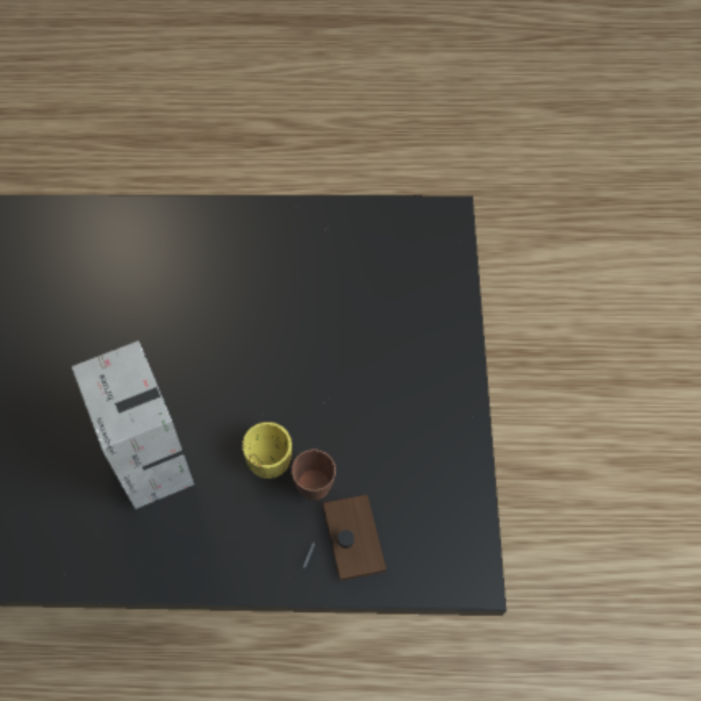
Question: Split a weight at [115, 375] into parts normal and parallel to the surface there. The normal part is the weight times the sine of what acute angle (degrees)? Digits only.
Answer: 90

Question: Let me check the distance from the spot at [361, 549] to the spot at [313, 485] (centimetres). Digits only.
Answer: 9.3

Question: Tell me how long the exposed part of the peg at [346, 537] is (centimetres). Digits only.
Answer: 1.3

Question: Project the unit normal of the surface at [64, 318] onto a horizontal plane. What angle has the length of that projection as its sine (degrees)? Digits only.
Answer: 0

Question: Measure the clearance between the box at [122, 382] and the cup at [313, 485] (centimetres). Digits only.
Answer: 11.7

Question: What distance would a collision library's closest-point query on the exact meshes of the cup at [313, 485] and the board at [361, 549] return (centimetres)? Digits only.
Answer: 0.6

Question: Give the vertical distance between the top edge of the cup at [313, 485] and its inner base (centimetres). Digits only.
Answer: 4.8

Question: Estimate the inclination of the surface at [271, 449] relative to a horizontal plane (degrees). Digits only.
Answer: 1

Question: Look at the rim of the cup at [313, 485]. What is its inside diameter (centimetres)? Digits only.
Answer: 4.6

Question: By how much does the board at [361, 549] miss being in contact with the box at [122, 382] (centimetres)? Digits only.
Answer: 15.4

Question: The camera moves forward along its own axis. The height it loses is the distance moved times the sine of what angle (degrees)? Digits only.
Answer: 62

